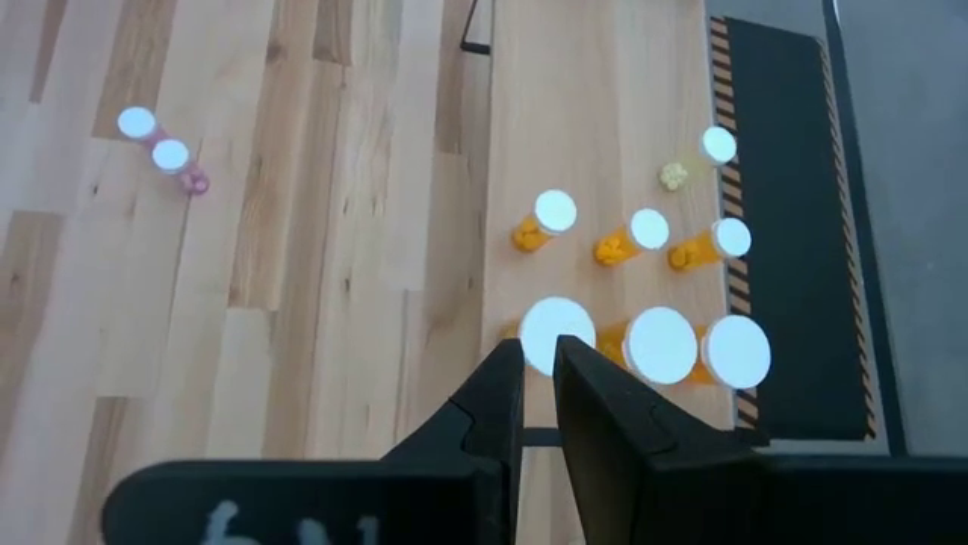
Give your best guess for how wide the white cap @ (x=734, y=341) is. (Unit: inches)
About 1.8 in.
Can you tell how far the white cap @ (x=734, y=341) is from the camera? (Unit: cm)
30.3 cm from the camera.
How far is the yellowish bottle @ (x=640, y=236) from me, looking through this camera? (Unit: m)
The depth is 0.310 m.
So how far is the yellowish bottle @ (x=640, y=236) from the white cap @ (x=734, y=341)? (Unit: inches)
The distance is about 3.4 in.
